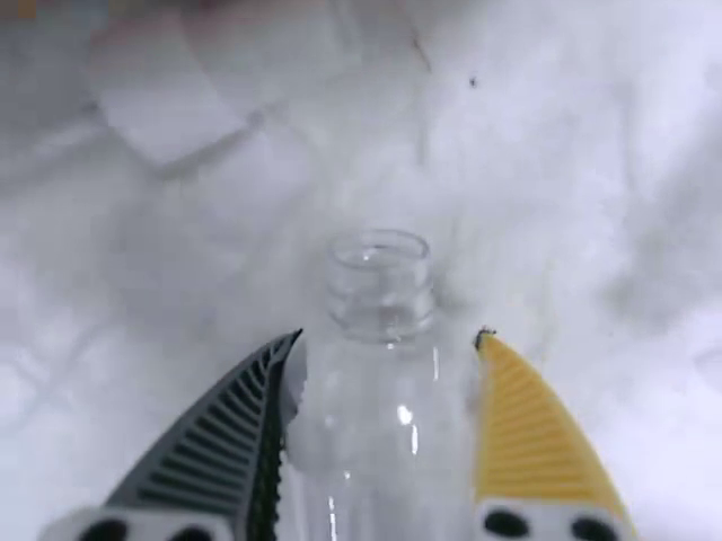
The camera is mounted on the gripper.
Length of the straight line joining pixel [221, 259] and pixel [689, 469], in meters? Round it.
About 0.15 m.
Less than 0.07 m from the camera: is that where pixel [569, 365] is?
No.
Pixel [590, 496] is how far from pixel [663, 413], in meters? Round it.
About 0.07 m.
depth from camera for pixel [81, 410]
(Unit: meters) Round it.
About 0.16 m.
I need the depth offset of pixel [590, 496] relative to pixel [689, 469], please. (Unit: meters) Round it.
About -0.07 m.
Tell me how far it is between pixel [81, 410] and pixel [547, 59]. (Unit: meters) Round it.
About 0.16 m.
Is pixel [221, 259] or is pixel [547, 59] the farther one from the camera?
Pixel [221, 259].
